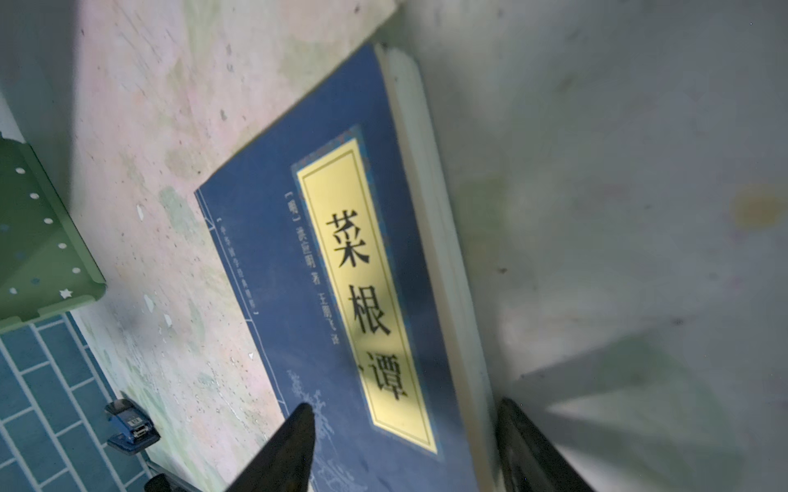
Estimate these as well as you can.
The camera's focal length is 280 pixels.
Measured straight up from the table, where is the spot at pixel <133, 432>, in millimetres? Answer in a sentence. It's 22 mm up.
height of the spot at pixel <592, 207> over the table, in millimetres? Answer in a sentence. It's 0 mm up.
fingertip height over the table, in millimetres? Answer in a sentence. The drop is 20 mm.
